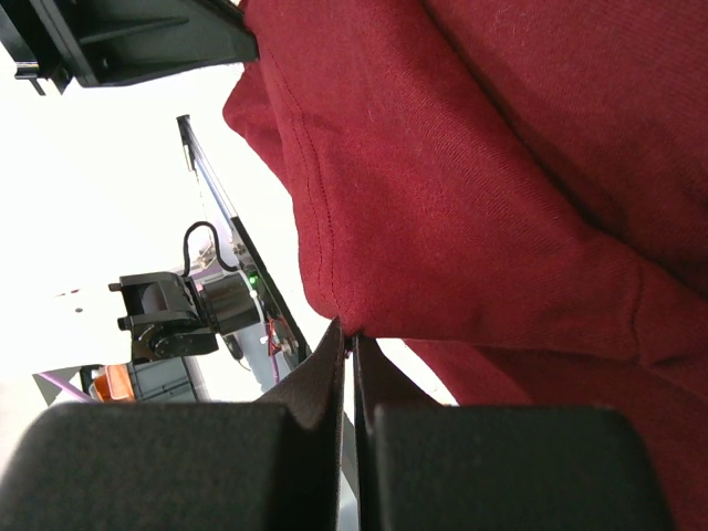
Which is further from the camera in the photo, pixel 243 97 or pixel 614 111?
pixel 243 97

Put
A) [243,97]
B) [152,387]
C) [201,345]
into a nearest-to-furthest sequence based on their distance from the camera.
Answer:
1. [243,97]
2. [201,345]
3. [152,387]

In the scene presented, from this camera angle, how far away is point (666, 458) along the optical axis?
95mm

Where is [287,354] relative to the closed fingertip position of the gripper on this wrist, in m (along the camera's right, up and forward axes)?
(-0.074, -0.075, 0.336)

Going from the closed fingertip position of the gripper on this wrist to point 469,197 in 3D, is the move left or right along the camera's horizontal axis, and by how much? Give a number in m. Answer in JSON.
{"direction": "right", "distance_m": 0.033}

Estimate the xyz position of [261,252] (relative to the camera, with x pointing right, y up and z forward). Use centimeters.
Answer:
(-9.7, 1.9, 45.5)

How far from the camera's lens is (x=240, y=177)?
430 millimetres

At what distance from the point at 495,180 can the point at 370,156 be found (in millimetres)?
57

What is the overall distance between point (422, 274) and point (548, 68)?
0.065 m

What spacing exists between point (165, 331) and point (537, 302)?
0.378 m

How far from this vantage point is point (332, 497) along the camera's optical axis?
61 mm

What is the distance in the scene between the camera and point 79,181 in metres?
0.607

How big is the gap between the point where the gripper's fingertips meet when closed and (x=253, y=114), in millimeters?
150

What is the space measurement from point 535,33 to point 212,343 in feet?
1.379

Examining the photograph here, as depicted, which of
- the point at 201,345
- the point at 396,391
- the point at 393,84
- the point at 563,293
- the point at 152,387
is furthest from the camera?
the point at 152,387

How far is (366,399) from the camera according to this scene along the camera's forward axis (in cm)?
7.9

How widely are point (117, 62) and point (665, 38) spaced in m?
0.227

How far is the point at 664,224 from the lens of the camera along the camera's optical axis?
0.281ft

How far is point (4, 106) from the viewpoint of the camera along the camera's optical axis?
500mm

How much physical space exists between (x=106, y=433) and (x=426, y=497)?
0.079ft

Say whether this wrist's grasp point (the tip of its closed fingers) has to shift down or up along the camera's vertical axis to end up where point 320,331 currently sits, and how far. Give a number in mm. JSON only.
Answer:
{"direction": "down", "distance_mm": 30}

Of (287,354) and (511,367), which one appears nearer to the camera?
(511,367)

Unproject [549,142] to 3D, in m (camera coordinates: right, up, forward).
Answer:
(0.046, 0.030, 0.102)

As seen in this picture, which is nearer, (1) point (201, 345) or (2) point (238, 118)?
(2) point (238, 118)

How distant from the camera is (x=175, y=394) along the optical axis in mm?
2059

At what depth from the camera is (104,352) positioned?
1.301ft

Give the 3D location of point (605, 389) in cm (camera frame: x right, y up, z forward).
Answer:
(6.2, -2.9, 10.5)
